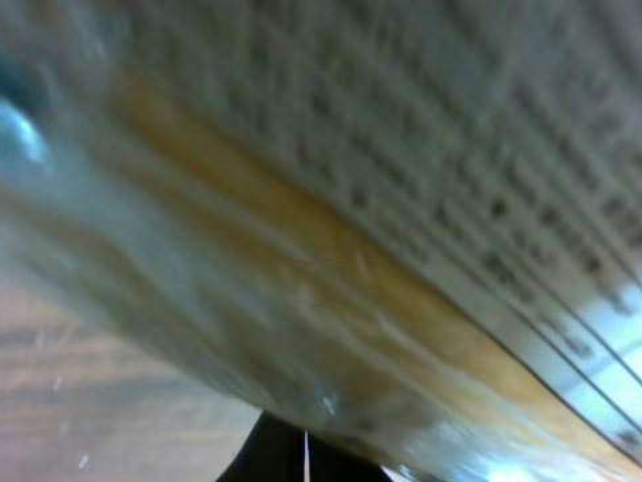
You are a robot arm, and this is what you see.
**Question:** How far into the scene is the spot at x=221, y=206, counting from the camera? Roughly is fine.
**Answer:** Its depth is about 7 cm.

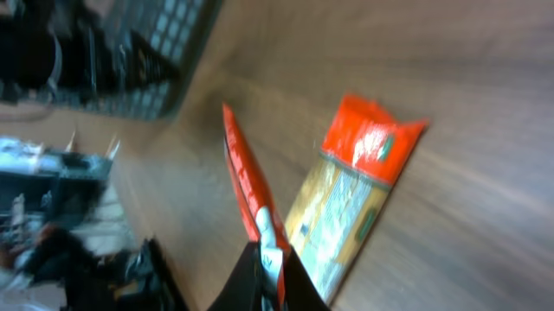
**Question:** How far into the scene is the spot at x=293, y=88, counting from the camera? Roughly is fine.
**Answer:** Its depth is about 37 cm.

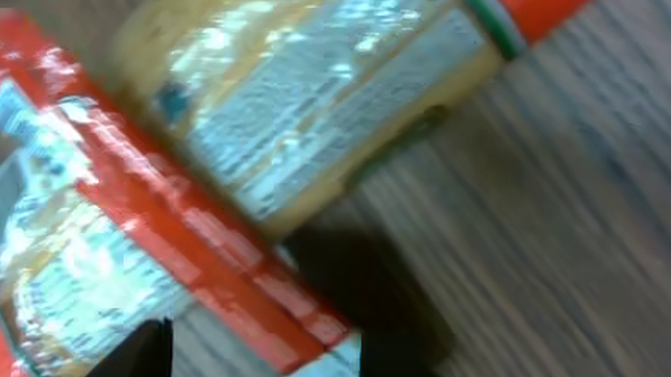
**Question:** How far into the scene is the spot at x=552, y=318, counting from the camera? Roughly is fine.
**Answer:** Its depth is about 16 cm.

